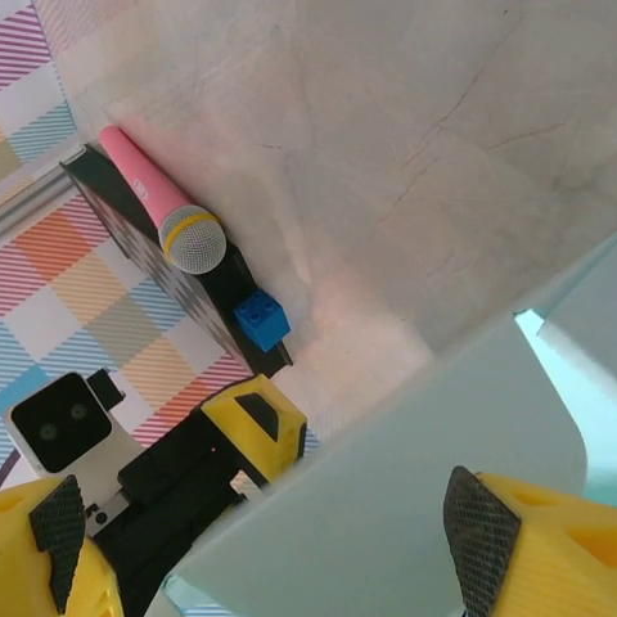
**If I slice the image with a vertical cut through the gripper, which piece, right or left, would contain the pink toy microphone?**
left

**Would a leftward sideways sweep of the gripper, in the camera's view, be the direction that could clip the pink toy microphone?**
yes

